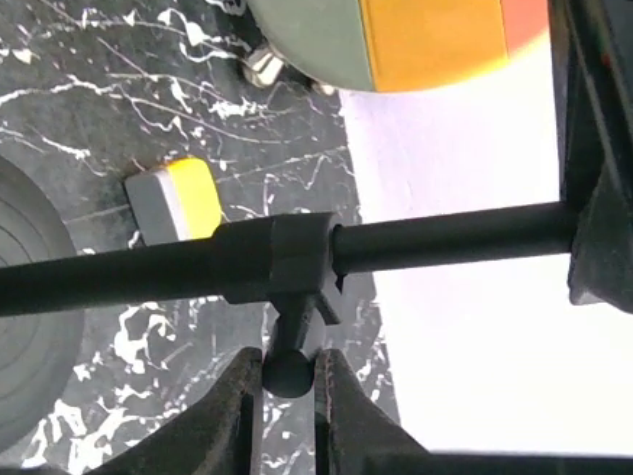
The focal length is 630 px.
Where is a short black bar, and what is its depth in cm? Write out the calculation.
Pixel: (513, 232)
Edge pixels: (452, 215), (457, 262)
Apparent span = sqrt((457 - 452)^2 + (262 - 215)^2) = 47 px
Real span: about 1.1 cm
Distance from the camera = focal length * real span / apparent span = 630 * 1.1 / 47 = 14.7 cm
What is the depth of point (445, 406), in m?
0.704
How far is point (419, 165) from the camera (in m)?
0.636
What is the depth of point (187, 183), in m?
0.318
